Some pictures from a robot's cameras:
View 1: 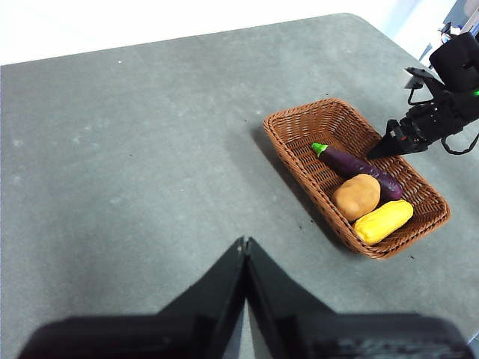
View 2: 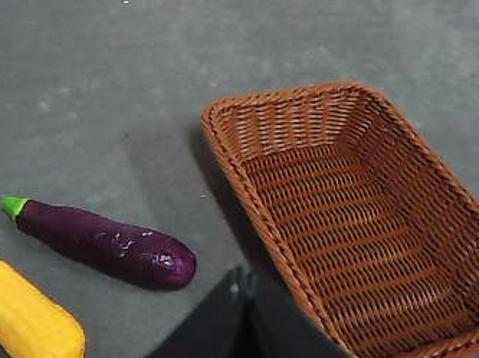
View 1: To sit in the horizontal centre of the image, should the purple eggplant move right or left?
left

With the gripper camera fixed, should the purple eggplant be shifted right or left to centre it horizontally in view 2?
right

